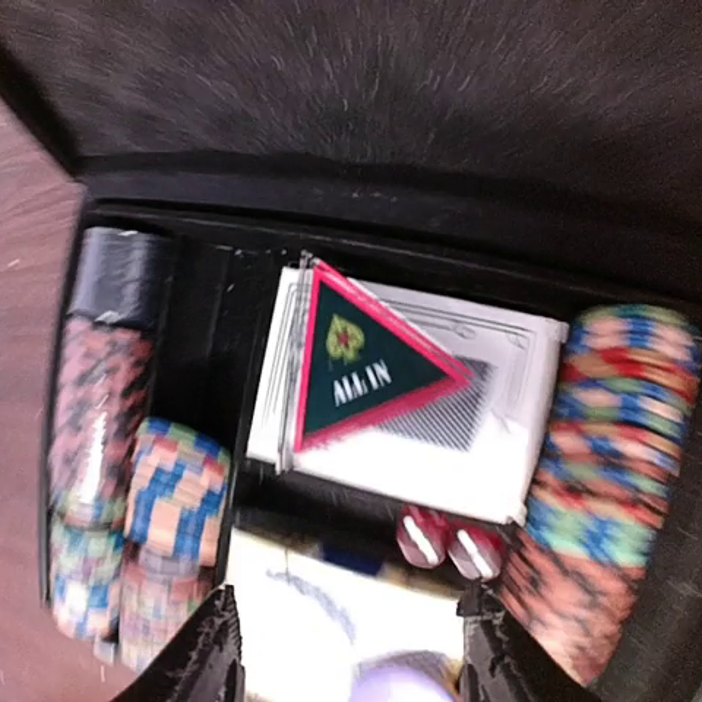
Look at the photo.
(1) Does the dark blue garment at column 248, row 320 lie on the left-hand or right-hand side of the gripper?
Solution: not in this picture
